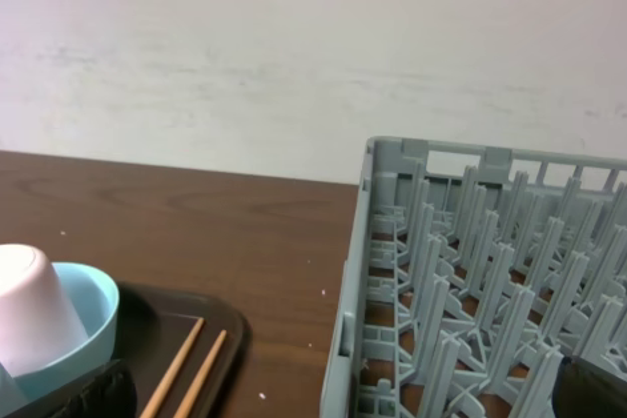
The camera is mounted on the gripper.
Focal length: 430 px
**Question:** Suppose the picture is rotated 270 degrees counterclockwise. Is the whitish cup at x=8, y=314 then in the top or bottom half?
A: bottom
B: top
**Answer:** B

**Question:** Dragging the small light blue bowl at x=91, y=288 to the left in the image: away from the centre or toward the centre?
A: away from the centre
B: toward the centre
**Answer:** A

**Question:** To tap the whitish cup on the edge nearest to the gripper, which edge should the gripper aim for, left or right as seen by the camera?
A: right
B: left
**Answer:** A

